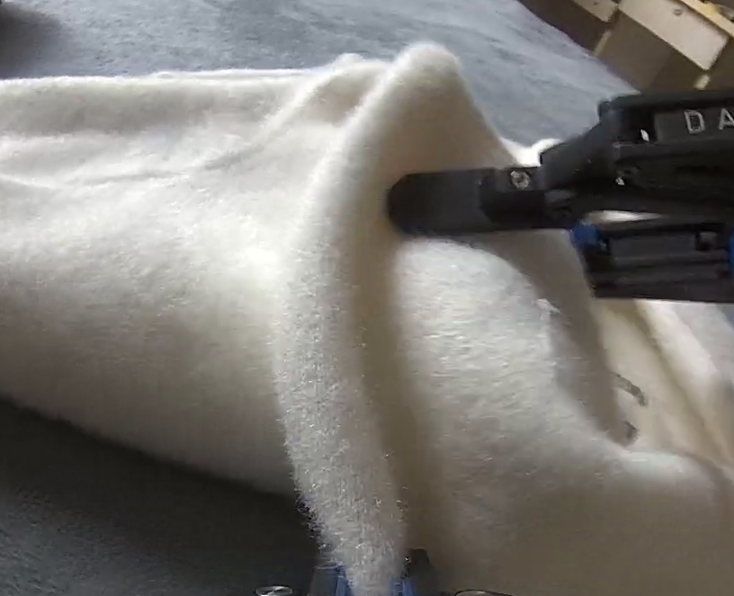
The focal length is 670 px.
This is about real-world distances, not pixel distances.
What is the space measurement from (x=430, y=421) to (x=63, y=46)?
0.35 metres

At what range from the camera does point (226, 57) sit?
0.43m

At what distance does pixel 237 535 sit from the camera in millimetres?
178

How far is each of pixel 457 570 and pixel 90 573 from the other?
3.69 inches

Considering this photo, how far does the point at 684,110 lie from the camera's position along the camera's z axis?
0.15 metres

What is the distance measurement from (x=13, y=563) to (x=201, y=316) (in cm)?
8.2

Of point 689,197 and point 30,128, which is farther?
point 30,128

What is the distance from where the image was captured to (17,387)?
0.574 feet

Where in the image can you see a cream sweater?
(86, 249)

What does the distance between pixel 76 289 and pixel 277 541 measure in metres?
0.09

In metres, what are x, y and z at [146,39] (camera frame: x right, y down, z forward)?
(-0.145, -0.177, 0.412)

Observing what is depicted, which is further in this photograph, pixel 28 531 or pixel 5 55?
pixel 5 55

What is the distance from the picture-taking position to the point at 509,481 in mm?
149

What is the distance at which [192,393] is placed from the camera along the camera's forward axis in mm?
171

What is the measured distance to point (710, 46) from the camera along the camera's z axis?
4.103 ft

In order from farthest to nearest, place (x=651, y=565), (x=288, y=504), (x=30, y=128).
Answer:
1. (x=30, y=128)
2. (x=288, y=504)
3. (x=651, y=565)

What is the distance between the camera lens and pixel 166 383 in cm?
17.2

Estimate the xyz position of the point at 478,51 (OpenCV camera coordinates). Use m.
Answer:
(0.111, -0.256, 0.657)
